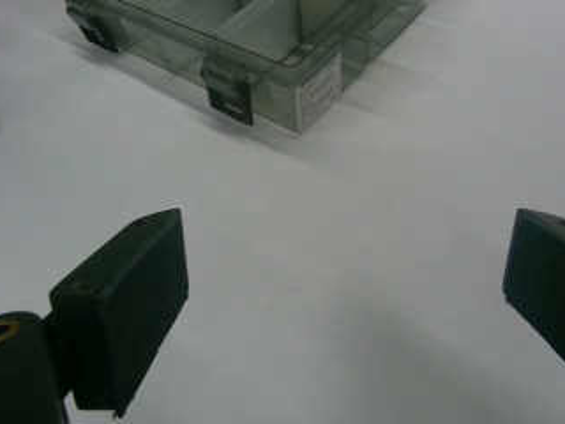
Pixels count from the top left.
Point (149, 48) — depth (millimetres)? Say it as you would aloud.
two hundred twenty-eight millimetres
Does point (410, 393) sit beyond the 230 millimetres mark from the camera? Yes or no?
no
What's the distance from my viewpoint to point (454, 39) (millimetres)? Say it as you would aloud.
two hundred twenty-six millimetres
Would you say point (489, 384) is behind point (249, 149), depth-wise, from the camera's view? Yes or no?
no
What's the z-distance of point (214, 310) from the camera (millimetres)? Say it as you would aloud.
one hundred fifty-one millimetres
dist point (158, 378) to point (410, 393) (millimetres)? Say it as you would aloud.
eighty-eight millimetres
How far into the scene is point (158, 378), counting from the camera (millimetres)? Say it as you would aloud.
one hundred thirty-nine millimetres
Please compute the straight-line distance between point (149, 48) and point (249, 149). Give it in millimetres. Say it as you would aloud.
ninety-four millimetres
